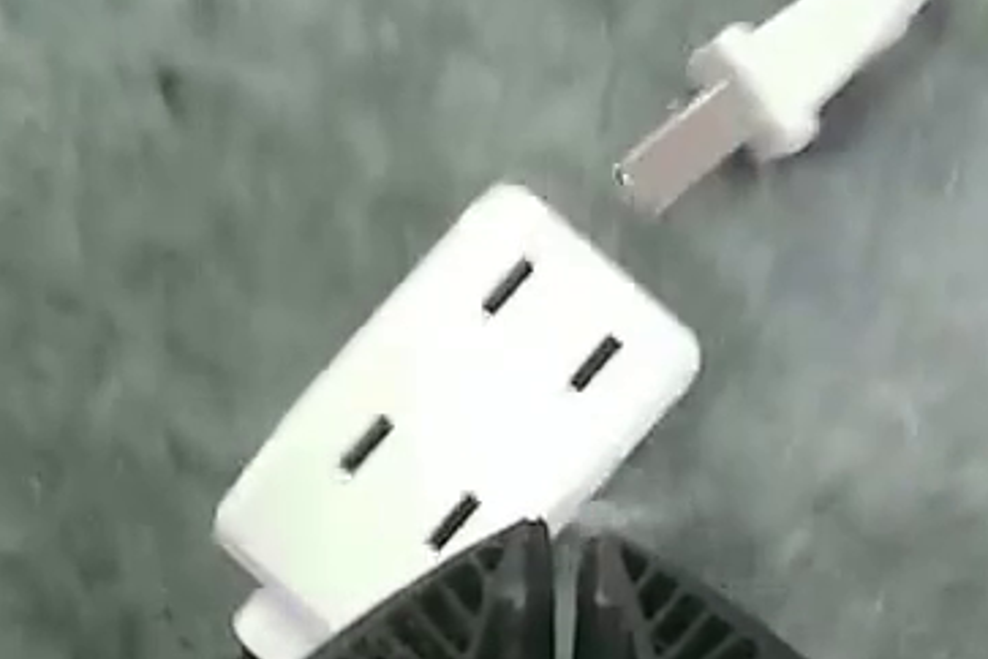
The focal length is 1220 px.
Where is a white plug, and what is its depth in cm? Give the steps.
Position in the image: (515, 368)
Edge pixels: (257, 654), (611, 262)
Size in pixels = sqrt((611 - 257)^2 + (654 - 262)^2) = 528 px
Real size ≈ 5.7 cm
Distance from the camera = focal length * real size / size in pixels = 1220 * 5.7 / 528 = 13.2 cm
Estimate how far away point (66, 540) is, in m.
0.145
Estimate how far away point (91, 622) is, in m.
0.145
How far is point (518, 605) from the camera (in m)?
0.111
